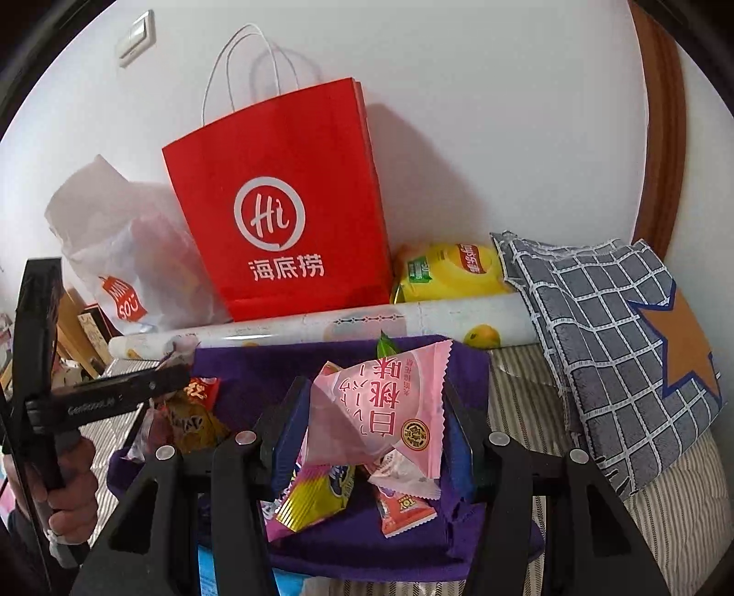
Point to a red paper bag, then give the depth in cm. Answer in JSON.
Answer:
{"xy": [285, 201], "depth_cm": 25.5}

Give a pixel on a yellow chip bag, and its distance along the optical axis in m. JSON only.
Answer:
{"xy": [450, 271], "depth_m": 0.331}

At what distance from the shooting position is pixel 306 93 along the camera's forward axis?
0.595ft

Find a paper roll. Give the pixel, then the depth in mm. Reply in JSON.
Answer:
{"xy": [413, 321], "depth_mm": 278}

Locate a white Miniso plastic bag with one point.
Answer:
(123, 256)

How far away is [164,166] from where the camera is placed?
12.17 inches

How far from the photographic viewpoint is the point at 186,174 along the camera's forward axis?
0.232 metres

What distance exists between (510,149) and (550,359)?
268mm

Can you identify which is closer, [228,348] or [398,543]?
[398,543]

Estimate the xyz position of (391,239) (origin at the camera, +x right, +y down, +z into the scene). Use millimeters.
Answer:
(27, -104, 394)

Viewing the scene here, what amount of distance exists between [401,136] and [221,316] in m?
0.356

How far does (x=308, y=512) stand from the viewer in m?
0.125

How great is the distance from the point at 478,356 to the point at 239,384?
25.2 centimetres

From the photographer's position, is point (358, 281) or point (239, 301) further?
point (239, 301)

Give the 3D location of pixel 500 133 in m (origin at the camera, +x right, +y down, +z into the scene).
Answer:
(0.163, -0.229, 0.281)

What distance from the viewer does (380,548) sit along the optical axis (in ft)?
0.476

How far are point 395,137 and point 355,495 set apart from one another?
0.377m

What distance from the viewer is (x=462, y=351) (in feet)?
0.820

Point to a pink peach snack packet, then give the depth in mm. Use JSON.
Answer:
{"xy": [380, 412], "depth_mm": 107}

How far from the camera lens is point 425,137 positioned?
299mm

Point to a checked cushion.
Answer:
(619, 358)

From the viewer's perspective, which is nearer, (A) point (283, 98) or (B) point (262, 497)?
(B) point (262, 497)

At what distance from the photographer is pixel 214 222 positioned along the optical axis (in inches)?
10.77
